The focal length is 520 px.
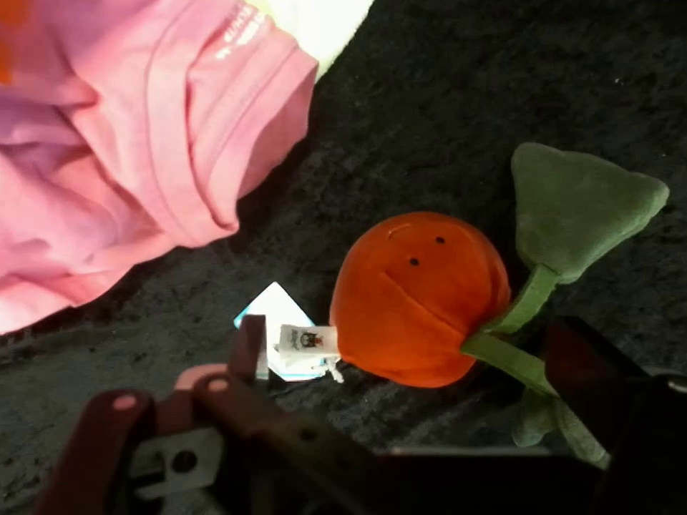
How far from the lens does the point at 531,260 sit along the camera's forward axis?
21.4cm

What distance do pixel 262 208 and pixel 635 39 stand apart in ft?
0.641

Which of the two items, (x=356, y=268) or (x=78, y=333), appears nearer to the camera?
(x=356, y=268)

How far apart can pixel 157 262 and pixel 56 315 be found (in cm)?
6.5

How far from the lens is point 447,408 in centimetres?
29.0

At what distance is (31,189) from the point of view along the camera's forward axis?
0.541 feet

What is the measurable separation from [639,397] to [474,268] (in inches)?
3.89

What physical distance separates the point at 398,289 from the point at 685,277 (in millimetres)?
168

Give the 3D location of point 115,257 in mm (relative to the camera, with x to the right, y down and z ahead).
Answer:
(-100, 0, 225)

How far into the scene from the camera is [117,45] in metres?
0.163

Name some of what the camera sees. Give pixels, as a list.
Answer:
- white tag [275, 307]

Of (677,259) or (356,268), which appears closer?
(356,268)

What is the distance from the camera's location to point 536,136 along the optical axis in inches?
10.44

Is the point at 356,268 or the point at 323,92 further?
the point at 323,92

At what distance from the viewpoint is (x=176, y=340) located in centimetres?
28.2

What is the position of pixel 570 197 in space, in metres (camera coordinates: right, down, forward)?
(0.097, -0.026, 0.232)

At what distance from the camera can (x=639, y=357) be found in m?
0.285

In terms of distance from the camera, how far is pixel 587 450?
197 millimetres
